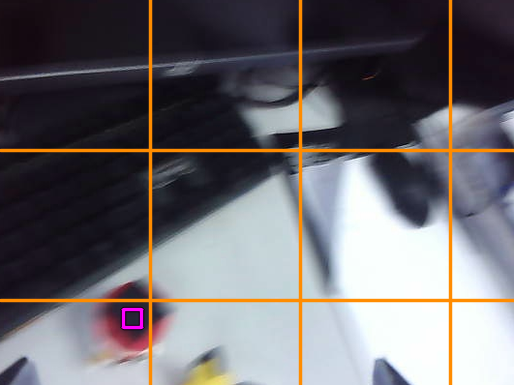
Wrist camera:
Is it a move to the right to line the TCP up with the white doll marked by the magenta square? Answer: no
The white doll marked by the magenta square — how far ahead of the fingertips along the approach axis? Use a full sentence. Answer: Along the tool axis, the white doll marked by the magenta square sits beyond the tool tip by 167 mm.
